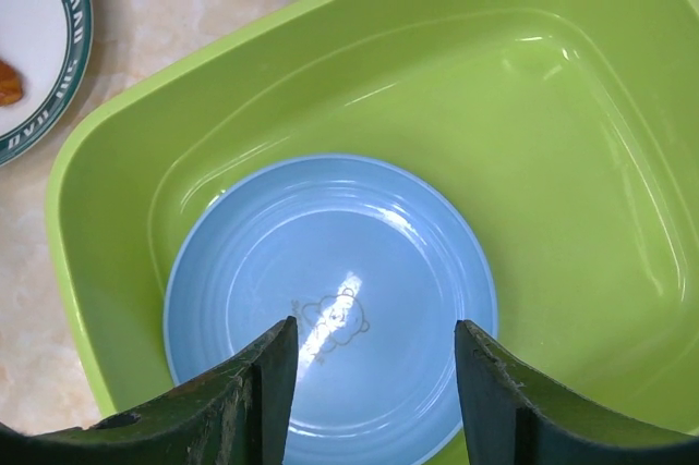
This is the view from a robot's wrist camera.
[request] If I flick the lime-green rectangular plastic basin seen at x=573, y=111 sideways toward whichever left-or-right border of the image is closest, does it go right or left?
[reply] Right.
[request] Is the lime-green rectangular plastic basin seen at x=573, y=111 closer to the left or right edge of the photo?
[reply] Right.
